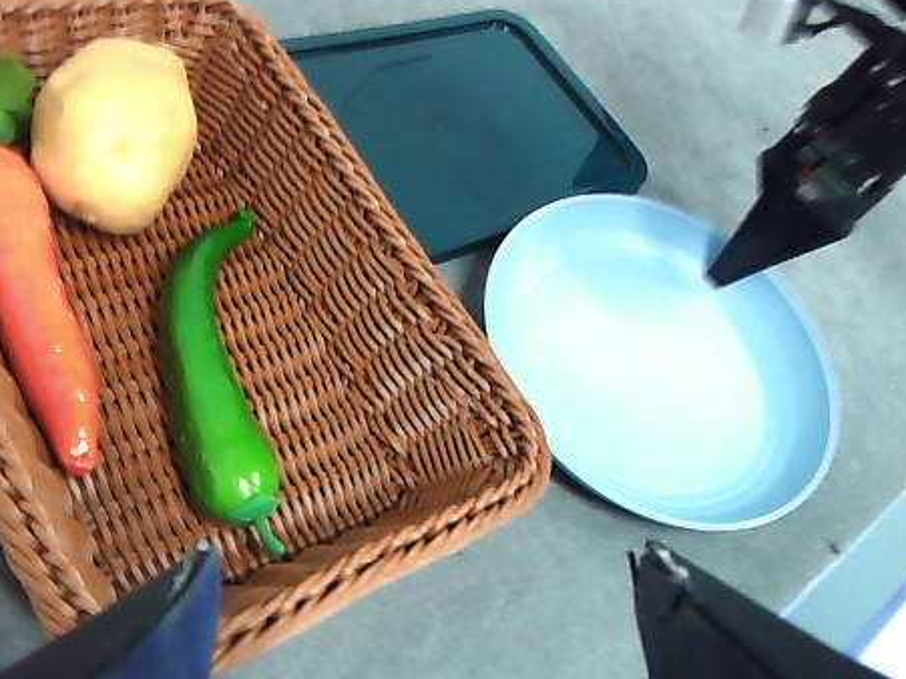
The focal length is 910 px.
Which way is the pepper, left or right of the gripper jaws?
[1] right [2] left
[2] left
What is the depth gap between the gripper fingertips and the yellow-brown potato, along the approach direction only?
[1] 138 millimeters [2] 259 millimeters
[2] 259 millimeters
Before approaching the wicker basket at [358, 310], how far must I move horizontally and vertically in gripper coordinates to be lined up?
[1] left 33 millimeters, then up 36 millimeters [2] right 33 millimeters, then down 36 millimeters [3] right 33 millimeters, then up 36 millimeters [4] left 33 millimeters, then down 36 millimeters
[4] left 33 millimeters, then down 36 millimeters
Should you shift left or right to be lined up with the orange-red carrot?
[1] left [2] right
[1] left
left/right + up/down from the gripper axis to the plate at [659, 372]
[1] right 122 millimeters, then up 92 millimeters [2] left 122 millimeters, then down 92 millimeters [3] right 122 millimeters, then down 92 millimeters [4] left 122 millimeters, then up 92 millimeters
[3] right 122 millimeters, then down 92 millimeters
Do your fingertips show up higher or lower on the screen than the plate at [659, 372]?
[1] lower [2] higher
[1] lower
